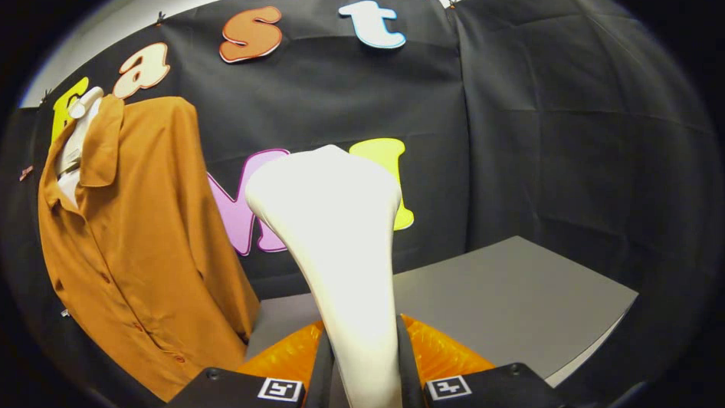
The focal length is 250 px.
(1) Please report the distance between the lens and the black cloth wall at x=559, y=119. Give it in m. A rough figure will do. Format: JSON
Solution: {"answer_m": 0.53}
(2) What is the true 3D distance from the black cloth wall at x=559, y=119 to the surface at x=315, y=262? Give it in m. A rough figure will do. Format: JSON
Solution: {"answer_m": 0.80}
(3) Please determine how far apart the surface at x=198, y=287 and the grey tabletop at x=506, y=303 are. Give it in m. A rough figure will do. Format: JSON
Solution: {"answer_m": 0.40}
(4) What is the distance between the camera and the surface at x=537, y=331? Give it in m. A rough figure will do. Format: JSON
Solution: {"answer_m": 0.21}
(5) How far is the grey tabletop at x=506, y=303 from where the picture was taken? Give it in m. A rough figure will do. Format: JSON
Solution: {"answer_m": 0.28}
